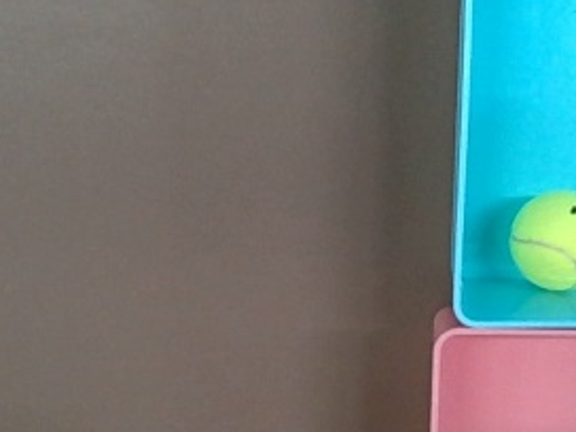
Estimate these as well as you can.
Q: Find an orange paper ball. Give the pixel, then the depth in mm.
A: Orange paper ball not found
